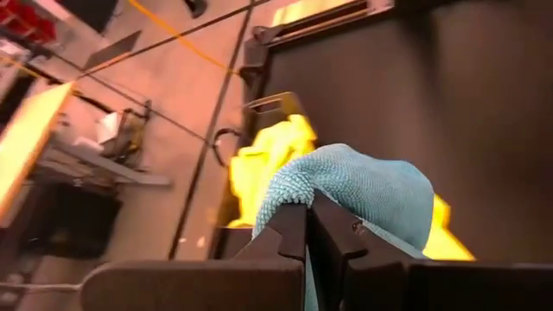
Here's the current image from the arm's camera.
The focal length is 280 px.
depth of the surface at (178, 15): 3450 mm
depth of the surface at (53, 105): 1576 mm
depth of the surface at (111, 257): 2072 mm
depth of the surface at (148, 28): 3696 mm
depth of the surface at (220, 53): 2578 mm
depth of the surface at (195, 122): 2295 mm
